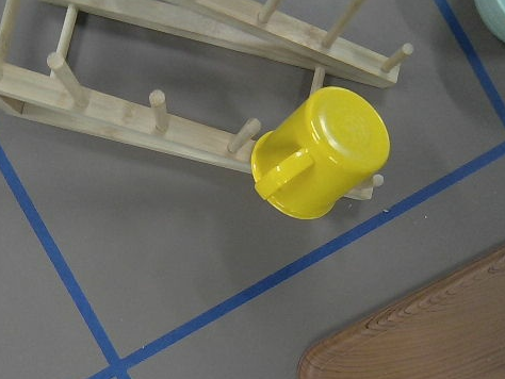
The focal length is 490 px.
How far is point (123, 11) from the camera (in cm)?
40.6
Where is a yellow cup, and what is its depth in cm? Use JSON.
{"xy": [331, 145], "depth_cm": 30.9}
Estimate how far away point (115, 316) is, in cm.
41.7
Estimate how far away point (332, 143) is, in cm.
31.0
